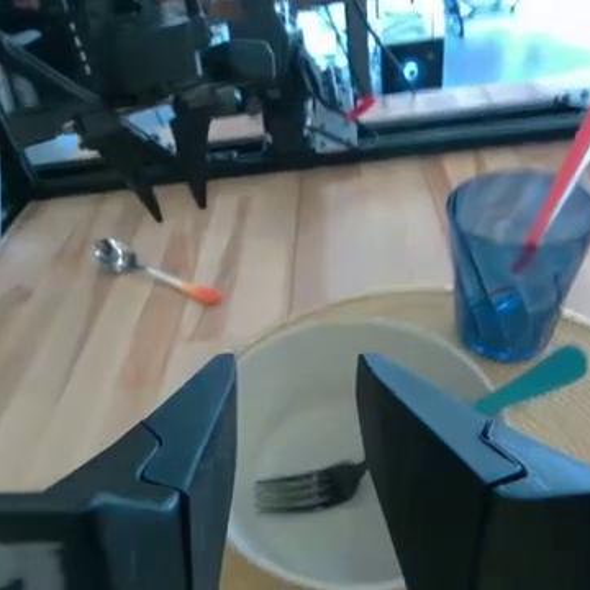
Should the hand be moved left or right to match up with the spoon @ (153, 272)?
left

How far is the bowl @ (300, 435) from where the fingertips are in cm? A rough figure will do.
26 centimetres

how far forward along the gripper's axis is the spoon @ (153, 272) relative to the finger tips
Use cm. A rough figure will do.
42 centimetres

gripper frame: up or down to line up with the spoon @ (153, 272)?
down

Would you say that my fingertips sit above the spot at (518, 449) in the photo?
yes

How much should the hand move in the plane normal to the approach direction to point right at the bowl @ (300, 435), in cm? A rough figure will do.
2 centimetres right, 16 centimetres down

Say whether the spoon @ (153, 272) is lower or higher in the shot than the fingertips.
higher

